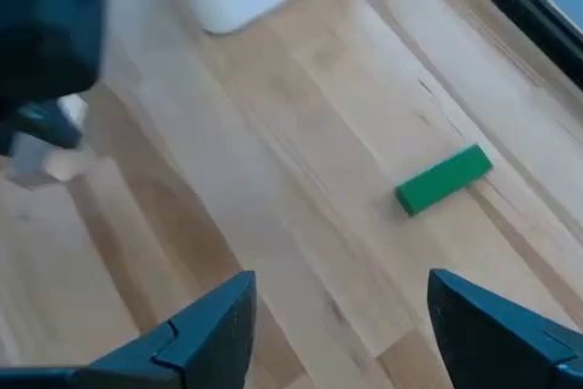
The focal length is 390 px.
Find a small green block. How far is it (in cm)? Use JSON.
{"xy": [455, 173], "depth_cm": 30.1}
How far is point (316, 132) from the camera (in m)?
0.327
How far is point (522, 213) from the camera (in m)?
0.305
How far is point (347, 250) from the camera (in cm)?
29.9
